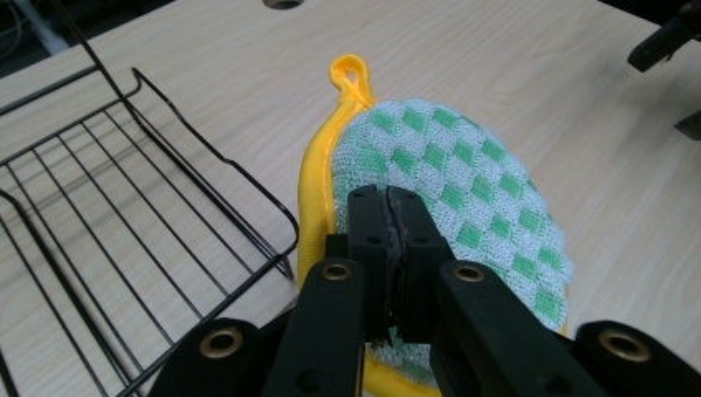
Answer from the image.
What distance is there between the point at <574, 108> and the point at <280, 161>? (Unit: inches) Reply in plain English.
The distance separating the point at <574, 108> and the point at <280, 161> is roughly 10.4in.

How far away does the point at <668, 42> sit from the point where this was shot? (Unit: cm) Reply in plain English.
The point at <668, 42> lies at roughly 28.7cm from the camera.

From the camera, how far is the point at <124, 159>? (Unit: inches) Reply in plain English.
The camera is separated from the point at <124, 159> by 11.4in.

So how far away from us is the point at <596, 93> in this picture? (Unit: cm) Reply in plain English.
The point at <596, 93> sits 33.1cm from the camera.

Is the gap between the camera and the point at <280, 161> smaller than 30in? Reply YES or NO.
YES.

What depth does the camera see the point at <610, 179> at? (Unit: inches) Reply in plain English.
The camera is separated from the point at <610, 179> by 11.0in.

